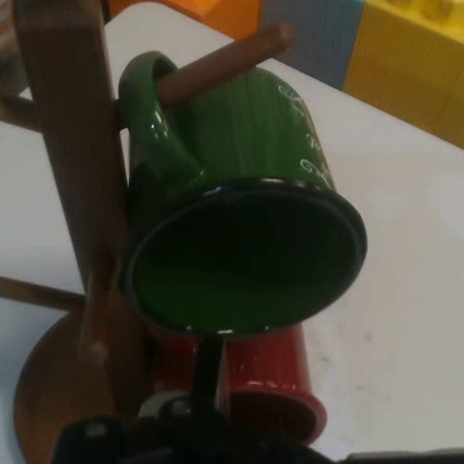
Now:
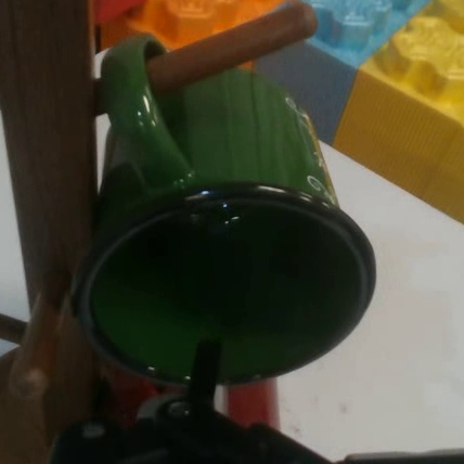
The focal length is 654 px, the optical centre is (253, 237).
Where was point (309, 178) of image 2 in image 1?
[302, 161]
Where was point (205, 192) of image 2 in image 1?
[217, 188]
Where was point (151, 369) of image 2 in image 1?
[188, 328]
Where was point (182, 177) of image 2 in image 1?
[196, 175]
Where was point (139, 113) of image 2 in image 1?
[153, 126]
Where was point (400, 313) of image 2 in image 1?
[415, 246]
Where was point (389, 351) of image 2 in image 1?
[406, 283]
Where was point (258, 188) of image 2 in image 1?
[260, 180]
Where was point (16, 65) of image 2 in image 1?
[52, 103]
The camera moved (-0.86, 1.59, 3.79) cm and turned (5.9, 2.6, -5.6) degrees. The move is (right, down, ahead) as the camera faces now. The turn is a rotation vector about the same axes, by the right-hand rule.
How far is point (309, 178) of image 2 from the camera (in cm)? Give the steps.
Same point in image 1: (302, 161)
Lens distortion: small
Without the rotation = (302, 161) rotated by (-5.9, -2.6, 5.6) degrees = (276, 232)
Parallax in y = 232 − 178 = 54 px
Pixels from centre = 232 − 237 = -5 px
Depth = (focal length × move down − pixels from centre × move ahead) ÷ parallax = (654 × 1.59 − (-5) × 3.79) ÷ 54 = (1039.86 − (-18.95)) ÷ 54 = 1058.81 ÷ 54 = 19.6 cm
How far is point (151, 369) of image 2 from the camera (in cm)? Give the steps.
Same point in image 1: (188, 328)
Lens distortion: small
Without the rotation = (188, 328) rotated by (-5.9, -2.6, 5.6) degrees = (144, 390)
Parallax in y = 390 − 369 = 21 px
Pixels from centre = 390 − 237 = 153 px
Depth = (focal length × move down − pixels from centre × move ahead) ÷ parallax = (654 × 1.59 − 153 × 3.79) ÷ 21 = (1039.86 − 579.87) ÷ 21 = 459.99 ÷ 21 = 21.9 cm
